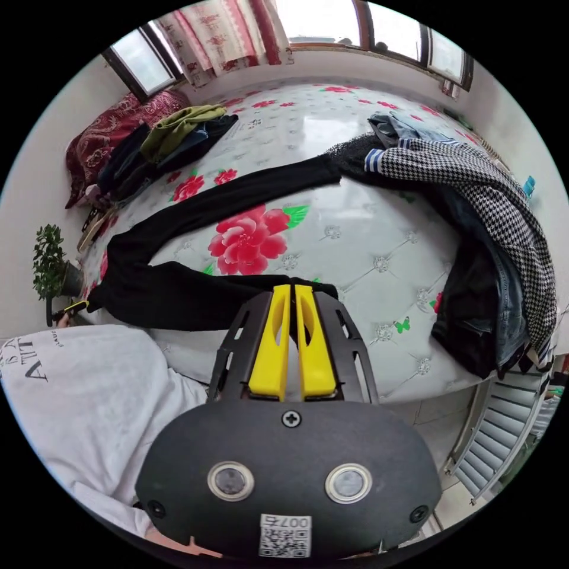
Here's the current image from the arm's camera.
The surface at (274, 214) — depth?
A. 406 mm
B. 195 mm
A. 406 mm
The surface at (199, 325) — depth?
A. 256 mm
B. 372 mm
B. 372 mm
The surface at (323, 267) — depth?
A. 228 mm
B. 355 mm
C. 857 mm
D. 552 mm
B. 355 mm
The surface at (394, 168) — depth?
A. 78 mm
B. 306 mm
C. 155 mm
B. 306 mm
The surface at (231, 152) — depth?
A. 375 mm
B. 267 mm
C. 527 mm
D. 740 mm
C. 527 mm
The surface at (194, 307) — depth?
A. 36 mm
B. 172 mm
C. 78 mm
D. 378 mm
D. 378 mm
